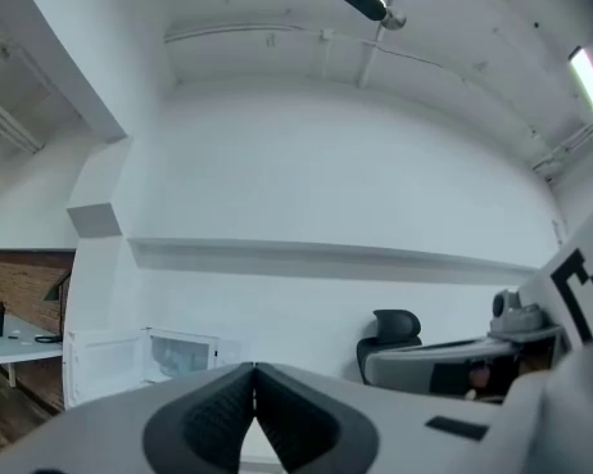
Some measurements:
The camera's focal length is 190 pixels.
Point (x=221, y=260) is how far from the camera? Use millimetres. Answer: The camera is separated from point (x=221, y=260) by 1053 mm.
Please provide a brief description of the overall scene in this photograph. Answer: The photograph shows an indoor room with tall, pale walls and a high ceiling along which pipes or conduits run, seen through a wide-angle lens. The gripper occupies the bottom of the frame, and beyond it are a white box-like appliance with its door open and the upper part of a chair. A section of brick wall and part of a table are visible at the left.
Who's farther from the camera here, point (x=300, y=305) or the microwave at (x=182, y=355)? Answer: Seen from the camera, of point (x=300, y=305) and the microwave at (x=182, y=355) the further one is point (x=300, y=305).
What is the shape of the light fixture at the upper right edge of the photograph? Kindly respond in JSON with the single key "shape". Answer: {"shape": "elongated rectangle"}
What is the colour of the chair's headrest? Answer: The headrest of the chair is black.
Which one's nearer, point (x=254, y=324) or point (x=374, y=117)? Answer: Weighing point (x=254, y=324) against point (x=374, y=117) for camera distance, the nearer is point (x=254, y=324).
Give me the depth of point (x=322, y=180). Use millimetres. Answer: Point (x=322, y=180) appears at a camera distance of 1120 mm.
